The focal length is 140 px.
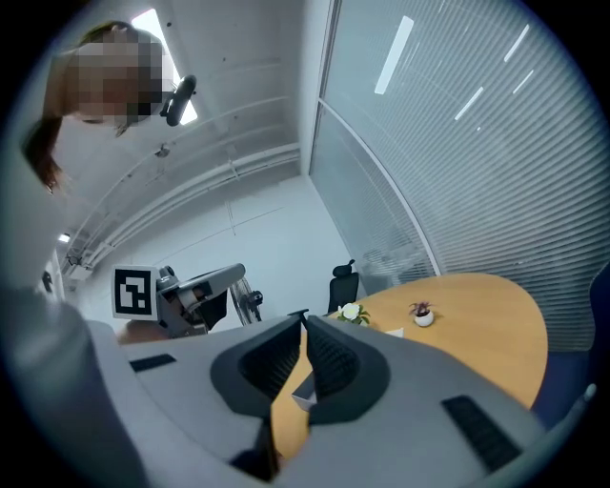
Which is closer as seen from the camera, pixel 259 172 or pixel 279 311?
pixel 279 311

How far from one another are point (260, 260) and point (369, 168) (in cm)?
168.3

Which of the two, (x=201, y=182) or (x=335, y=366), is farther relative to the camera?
(x=201, y=182)

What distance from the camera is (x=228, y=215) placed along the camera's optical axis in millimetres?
2119

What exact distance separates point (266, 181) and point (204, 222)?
4.123 ft

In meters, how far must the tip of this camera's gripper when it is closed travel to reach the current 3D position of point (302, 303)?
1.84

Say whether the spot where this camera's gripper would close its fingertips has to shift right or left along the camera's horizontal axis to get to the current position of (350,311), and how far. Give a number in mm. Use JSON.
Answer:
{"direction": "right", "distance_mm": 167}

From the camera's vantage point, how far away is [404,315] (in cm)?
50.0

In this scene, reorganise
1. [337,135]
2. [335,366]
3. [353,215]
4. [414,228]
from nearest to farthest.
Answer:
[335,366] < [414,228] < [337,135] < [353,215]

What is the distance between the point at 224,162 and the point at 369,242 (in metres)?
2.66

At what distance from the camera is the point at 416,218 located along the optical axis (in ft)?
2.34

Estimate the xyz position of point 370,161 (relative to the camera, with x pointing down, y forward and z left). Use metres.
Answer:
(-0.579, 0.887, -0.435)

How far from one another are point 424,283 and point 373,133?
0.97 m

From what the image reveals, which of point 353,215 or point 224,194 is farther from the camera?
point 224,194

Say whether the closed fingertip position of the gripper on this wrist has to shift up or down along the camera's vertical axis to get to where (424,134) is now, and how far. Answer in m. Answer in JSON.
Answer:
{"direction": "up", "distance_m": 0.567}

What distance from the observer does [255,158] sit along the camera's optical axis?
177.6 centimetres

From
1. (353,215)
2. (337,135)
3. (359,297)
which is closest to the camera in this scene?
(337,135)

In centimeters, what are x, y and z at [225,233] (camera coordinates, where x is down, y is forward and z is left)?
(-16.8, 204.0, 127.5)

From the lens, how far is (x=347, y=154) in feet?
3.56

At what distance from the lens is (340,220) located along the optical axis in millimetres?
1693

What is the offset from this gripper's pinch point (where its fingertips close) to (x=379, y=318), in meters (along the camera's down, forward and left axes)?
(0.295, 0.480, -0.339)

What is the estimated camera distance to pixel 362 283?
1.74 meters

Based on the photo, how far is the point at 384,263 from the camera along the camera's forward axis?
1.19 m

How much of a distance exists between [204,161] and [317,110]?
2.15 m

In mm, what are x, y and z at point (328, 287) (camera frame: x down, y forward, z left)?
(567, 1827, -262)

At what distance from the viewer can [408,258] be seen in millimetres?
897

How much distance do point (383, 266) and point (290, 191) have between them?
176.3cm
